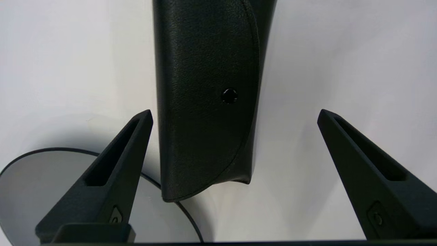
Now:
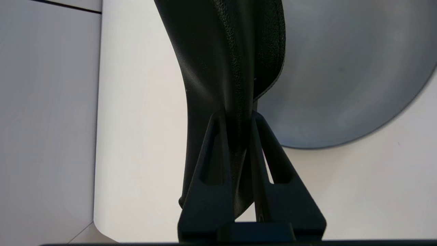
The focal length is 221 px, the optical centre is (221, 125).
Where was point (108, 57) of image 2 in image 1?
out of view
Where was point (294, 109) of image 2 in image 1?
out of view
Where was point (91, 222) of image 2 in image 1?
out of view
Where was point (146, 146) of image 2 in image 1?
out of view
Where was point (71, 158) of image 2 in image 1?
out of view
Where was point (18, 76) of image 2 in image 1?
out of view
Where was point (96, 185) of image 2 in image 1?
out of view
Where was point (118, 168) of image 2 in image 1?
out of view
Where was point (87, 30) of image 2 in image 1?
out of view
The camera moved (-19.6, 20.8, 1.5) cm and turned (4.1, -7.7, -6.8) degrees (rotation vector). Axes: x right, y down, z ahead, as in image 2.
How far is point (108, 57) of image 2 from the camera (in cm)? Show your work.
In image 1: out of view, so can't triangulate
Depth by eye ≈ 32.7 cm
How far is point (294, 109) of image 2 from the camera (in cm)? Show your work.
In image 1: out of view, so can't triangulate
Depth by eye ≈ 25.6 cm
